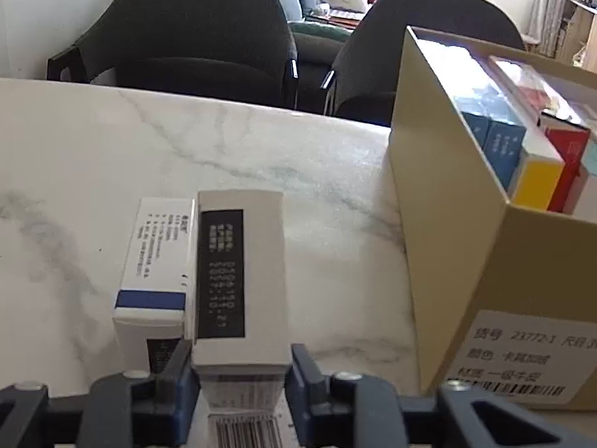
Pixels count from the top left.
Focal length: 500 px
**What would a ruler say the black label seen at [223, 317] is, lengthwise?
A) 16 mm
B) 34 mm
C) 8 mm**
B) 34 mm

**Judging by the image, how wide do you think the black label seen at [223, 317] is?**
12 mm.

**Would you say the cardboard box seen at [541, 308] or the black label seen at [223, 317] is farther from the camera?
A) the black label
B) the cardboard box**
B) the cardboard box

